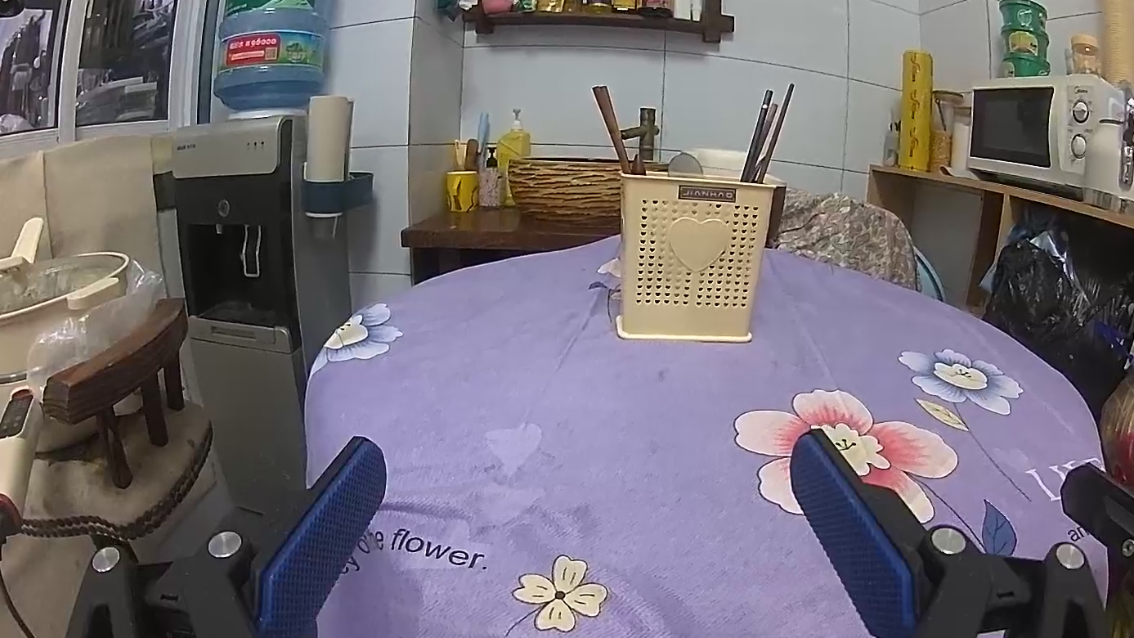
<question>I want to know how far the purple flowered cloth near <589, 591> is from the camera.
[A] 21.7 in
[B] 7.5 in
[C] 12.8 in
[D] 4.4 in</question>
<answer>B</answer>
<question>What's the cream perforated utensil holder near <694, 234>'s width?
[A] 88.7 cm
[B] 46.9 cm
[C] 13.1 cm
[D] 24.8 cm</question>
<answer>C</answer>
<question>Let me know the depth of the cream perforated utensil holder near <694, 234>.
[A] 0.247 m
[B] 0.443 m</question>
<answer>B</answer>
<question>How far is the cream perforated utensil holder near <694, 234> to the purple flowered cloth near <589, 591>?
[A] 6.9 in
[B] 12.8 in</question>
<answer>B</answer>
